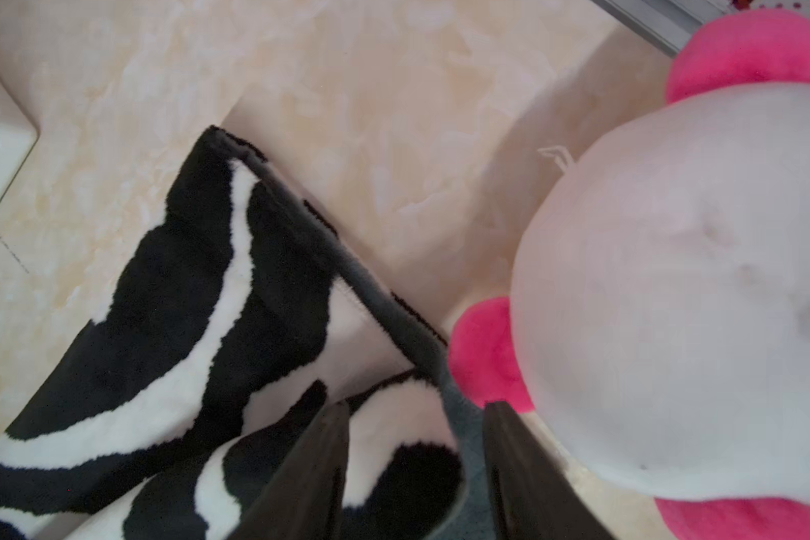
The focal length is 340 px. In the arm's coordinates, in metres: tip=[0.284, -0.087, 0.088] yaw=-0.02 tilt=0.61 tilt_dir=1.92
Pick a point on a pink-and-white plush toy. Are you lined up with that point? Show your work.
Pink-and-white plush toy: pixel (691, 333)
Spot straight below the gripper: (443, 372)
Gap right in the image ~ 0.067 m
Gap up in the image ~ 0.028 m
Image right, in the arm's axes = (cos(yaw), sin(yaw)) = (cos(-0.02), sin(-0.02)) = (1.000, -0.020)
Image up, in the arm's axes = (-sin(yaw), cos(yaw)) = (0.020, 1.000)
Move = gap right * image right + gap up * image up = 0.067 * (1.000, -0.020) + 0.028 * (0.020, 1.000) = (0.068, 0.027) m
New position = tip + move = (0.284, -0.087) + (0.068, 0.027) = (0.352, -0.060) m
Distance to move = sqrt(0.068**2 + 0.027**2) = 0.073 m
Lined up (within 0.02 m)? 0.073 >= 0.02, so no
